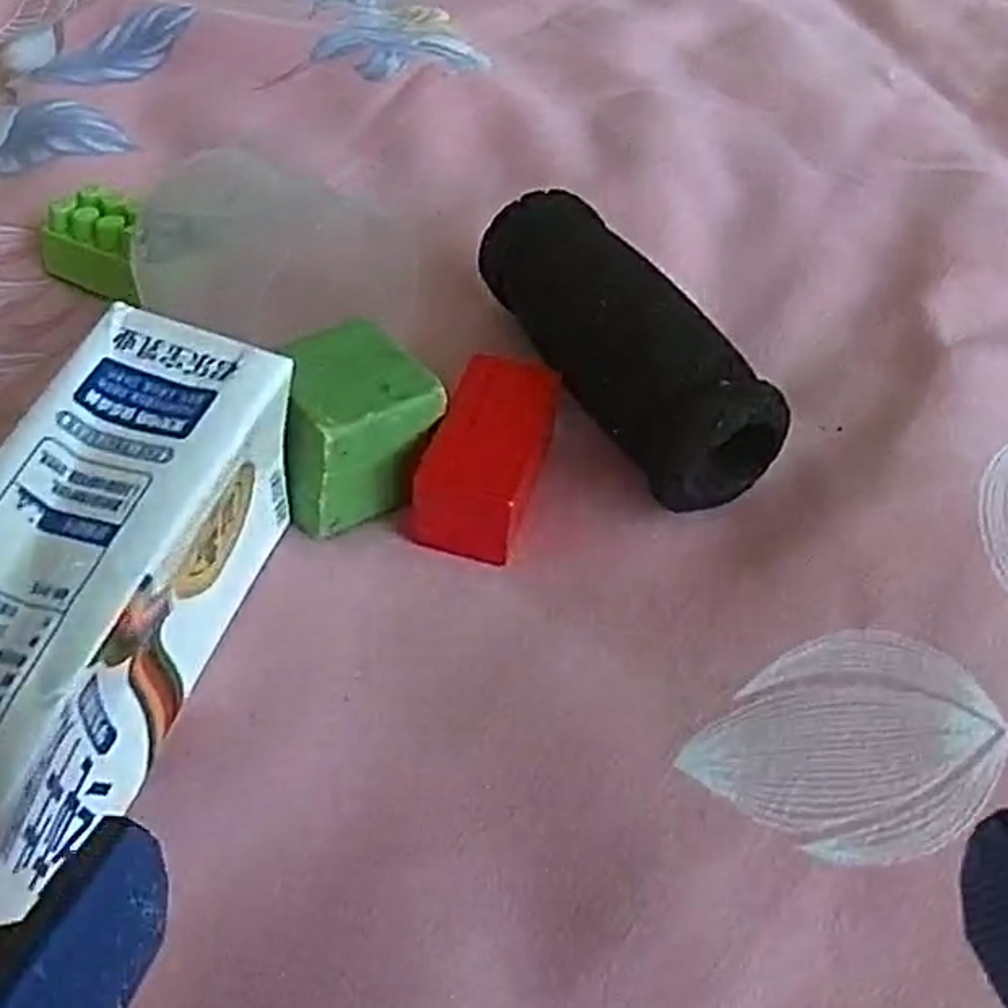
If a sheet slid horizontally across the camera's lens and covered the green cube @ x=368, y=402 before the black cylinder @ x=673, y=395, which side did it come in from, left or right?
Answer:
Left
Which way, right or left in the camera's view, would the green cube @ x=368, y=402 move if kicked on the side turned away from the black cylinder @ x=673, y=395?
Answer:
Right
